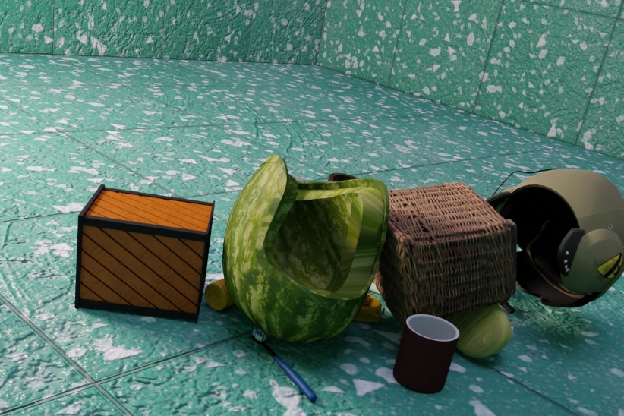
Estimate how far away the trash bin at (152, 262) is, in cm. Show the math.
Opposite edges: (76, 245), (207, 261)
Physical size parallel to the image plane ≈ 19.4 cm
Size in the image = √((207 - 76)² + (261 - 245)²) = 132 px
Focal length ≈ 700 px
Distance = focal length · physical size / size in the image = 700 · 19.4 / 132 = 102.9 cm
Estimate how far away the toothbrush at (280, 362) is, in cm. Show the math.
Opposite edges: (253, 329), (316, 400)
Physical size parallel to the image plane ≈ 12.6 cm
Size in the image = √((316 - 253)² + (400 - 329)²) = 95 px
Distance = focal length · physical size / size in the image = 700 · 12.6 / 95 = 92.8 cm
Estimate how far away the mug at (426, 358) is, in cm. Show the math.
Opposite edges: (436, 316), (413, 390)
Physical size parallel to the image plane ≈ 10.8 cm
Size in the image = √((436 - 413)² + (390 - 316)²) = 77 px
Distance = focal length · physical size / size in the image = 700 · 10.8 / 77 = 98.2 cm
